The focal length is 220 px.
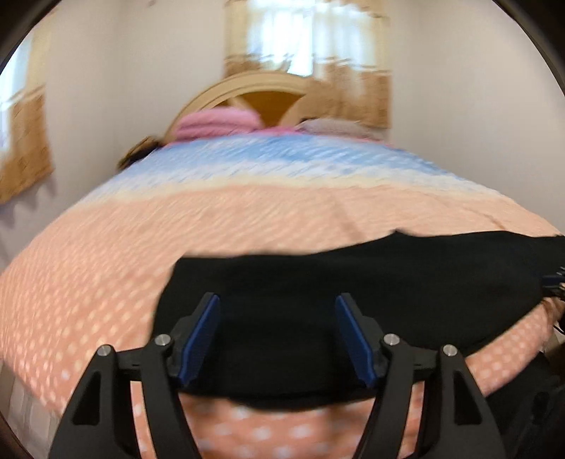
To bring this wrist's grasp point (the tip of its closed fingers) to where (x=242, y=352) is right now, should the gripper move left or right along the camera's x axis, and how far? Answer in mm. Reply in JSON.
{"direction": "left", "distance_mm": 22}

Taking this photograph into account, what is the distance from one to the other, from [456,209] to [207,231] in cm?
51.5

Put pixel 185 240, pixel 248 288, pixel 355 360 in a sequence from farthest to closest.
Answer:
pixel 185 240
pixel 248 288
pixel 355 360

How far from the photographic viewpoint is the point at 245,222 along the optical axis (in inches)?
12.50

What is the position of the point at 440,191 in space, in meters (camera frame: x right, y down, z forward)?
(0.487, -0.156, 0.496)

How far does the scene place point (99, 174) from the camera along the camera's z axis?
1.33 meters

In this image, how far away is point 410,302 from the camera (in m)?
0.16

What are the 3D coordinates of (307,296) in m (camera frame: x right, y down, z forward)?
(0.025, 0.041, 0.168)

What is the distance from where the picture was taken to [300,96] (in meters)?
1.56

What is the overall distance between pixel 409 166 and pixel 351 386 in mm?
894

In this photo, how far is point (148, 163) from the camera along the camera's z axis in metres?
0.77

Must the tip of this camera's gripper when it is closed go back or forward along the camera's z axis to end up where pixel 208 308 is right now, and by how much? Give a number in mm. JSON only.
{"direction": "back", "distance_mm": 29}

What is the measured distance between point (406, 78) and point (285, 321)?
258.8 centimetres

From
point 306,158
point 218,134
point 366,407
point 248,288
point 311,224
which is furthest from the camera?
point 218,134

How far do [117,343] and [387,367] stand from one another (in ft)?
0.65

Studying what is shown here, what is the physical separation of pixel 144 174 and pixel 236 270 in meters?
0.65

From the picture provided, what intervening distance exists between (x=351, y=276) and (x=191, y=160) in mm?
727

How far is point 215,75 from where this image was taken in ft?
4.73

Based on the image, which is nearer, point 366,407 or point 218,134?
point 366,407

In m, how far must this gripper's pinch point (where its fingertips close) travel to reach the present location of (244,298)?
0.04

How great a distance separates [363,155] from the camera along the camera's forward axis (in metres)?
0.80

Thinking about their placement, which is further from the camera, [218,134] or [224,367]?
[218,134]

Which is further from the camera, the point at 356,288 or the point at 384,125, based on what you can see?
the point at 384,125

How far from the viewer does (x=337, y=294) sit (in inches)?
6.60

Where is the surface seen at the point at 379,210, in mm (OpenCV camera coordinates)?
(180, -59, 346)

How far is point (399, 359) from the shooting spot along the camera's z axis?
0.197 ft

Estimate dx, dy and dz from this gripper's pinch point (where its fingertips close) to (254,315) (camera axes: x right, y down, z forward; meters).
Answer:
(-0.015, 0.016, 0.018)
